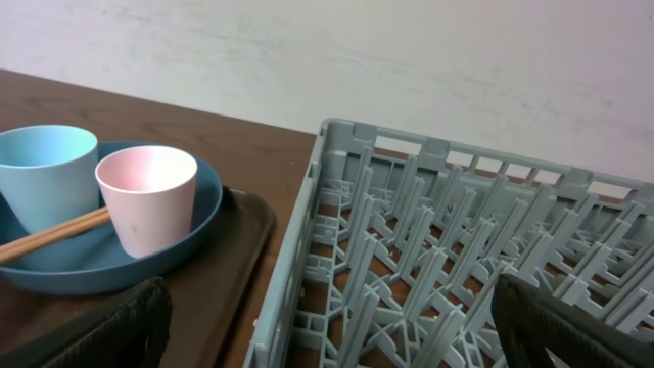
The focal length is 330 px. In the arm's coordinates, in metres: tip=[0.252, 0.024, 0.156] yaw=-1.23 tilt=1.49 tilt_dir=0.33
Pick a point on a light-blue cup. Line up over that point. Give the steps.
Light-blue cup: pixel (48, 152)
Where the gripper would land: below the image
Gap right in the image ≈ -0.243 m
Gap up in the image ≈ 0.206 m
Image right, in the arm's axes = (cos(yaw), sin(yaw)) = (cos(-1.23), sin(-1.23)) = (0.334, -0.942)
Image up, in the arm's axes = (-sin(yaw), cos(yaw)) = (0.942, 0.334)
Move = gap right · image right + gap up · image up = -0.243 · (0.334, -0.942) + 0.206 · (0.942, 0.334) = (0.113, 0.298) m
Target = tip + move = (0.252, 0.024) + (0.113, 0.298) = (0.365, 0.322) m
Distance to move = √(0.113² + 0.298²) = 0.319 m
Already lined up (within 0.02 m)? 0.319 ≥ 0.02, so no
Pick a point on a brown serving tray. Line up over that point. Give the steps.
Brown serving tray: pixel (207, 281)
Where the gripper would land: below the image
Gap right in the image ≈ -0.081 m
Gap up in the image ≈ 0.145 m
Image right, in the arm's axes = (cos(yaw), sin(yaw)) = (cos(-1.23), sin(-1.23)) = (0.334, -0.942)
Image up, in the arm's axes = (-sin(yaw), cos(yaw)) = (0.942, 0.334)
Move = gap right · image right + gap up · image up = -0.081 · (0.334, -0.942) + 0.145 · (0.942, 0.334) = (0.110, 0.125) m
Target = tip + move = (0.252, 0.024) + (0.110, 0.125) = (0.362, 0.149) m
Distance to move = √(0.110² + 0.125²) = 0.167 m
Already lined up (within 0.02 m)? 0.167 ≥ 0.02, so no
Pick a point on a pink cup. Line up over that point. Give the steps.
Pink cup: pixel (146, 174)
Where the gripper would land: below the image
Gap right in the image ≈ -0.155 m
Gap up in the image ≈ 0.203 m
Image right, in the arm's axes = (cos(yaw), sin(yaw)) = (cos(-1.23), sin(-1.23)) = (0.334, -0.942)
Image up, in the arm's axes = (-sin(yaw), cos(yaw)) = (0.942, 0.334)
Move = gap right · image right + gap up · image up = -0.155 · (0.334, -0.942) + 0.203 · (0.942, 0.334) = (0.139, 0.214) m
Target = tip + move = (0.252, 0.024) + (0.139, 0.214) = (0.391, 0.238) m
Distance to move = √(0.139² + 0.214²) = 0.255 m
Already lined up (within 0.02 m)? 0.255 ≥ 0.02, so no
